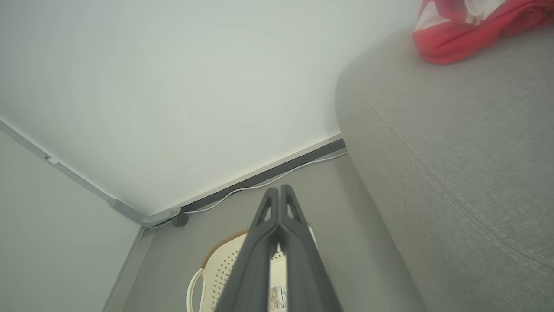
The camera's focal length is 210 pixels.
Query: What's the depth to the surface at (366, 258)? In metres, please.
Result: 0.509 m
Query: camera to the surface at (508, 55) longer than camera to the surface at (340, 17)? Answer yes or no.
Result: no
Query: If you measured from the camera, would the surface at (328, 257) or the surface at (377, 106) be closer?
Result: the surface at (377, 106)
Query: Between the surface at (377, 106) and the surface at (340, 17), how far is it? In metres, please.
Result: 0.375 m
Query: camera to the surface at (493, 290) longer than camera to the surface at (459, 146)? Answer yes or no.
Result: no
